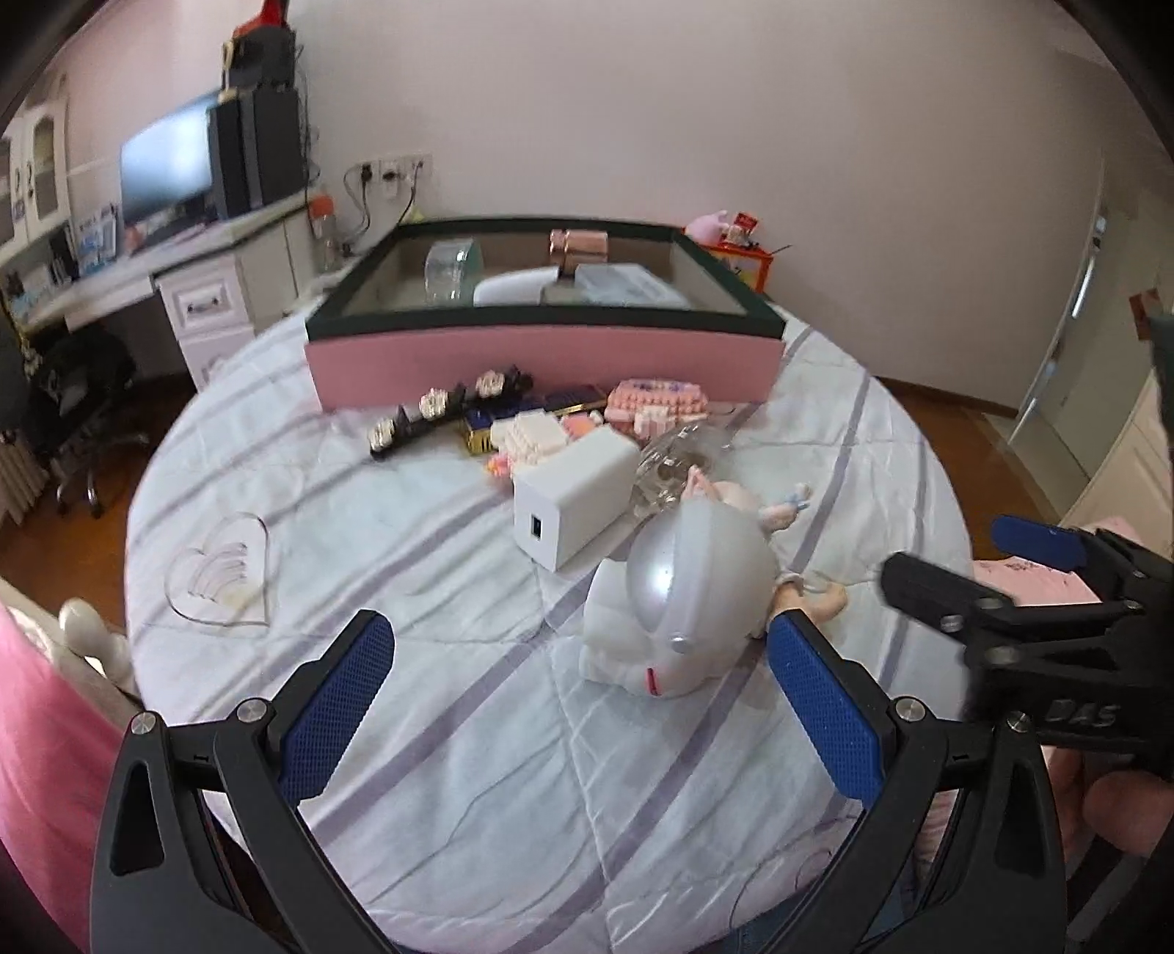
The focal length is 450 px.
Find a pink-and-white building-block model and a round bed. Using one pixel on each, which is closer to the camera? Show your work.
Pink-and-white building-block model: at (657, 401), depth ≈ 21.5 cm
Round bed: at (456, 734), depth ≈ 12.3 cm
Depths: 12.3 < 21.5
Answer: round bed
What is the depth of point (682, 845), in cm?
10.1
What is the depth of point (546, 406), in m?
0.232
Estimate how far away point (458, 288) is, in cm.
28.8
